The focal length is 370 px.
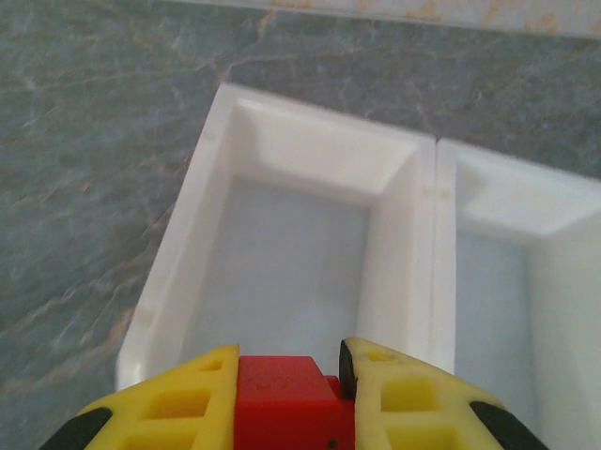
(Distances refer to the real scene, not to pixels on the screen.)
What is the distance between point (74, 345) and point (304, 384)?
7.15 inches

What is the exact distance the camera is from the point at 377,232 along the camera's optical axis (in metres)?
0.237

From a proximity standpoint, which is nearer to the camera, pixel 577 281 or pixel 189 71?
pixel 577 281

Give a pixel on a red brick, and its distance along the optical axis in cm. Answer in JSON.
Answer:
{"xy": [282, 403], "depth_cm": 6.8}

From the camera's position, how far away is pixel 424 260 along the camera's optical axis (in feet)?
0.561

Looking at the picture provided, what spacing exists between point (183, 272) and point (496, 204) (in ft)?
0.622

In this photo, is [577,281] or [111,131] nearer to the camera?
[577,281]

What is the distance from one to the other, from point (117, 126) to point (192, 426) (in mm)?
253

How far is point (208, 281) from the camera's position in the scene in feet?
0.744

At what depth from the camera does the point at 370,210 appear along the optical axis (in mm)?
258

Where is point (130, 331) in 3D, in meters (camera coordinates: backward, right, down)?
(-0.140, -0.063, 0.040)

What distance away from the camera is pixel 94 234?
0.229 meters

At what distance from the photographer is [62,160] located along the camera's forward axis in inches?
9.63

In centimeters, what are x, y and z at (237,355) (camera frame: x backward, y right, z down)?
(-8.3, -1.3, 2.9)

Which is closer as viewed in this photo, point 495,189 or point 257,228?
point 495,189

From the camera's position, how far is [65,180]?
24.0cm

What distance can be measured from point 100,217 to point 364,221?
0.174m

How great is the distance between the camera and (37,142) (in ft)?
0.810
